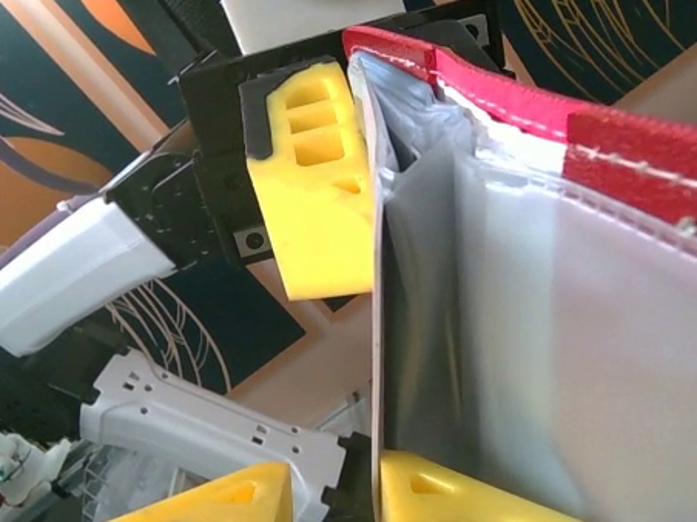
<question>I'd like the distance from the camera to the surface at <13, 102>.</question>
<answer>62.8 cm</answer>
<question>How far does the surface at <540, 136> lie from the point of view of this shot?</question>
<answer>6.9 cm</answer>
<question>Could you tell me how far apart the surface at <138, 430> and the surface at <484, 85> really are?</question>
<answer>41.5 cm</answer>
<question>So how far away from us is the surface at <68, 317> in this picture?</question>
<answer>37.8 cm</answer>
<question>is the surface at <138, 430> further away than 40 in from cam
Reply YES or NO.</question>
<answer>NO</answer>
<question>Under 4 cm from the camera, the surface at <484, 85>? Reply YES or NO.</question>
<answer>NO</answer>
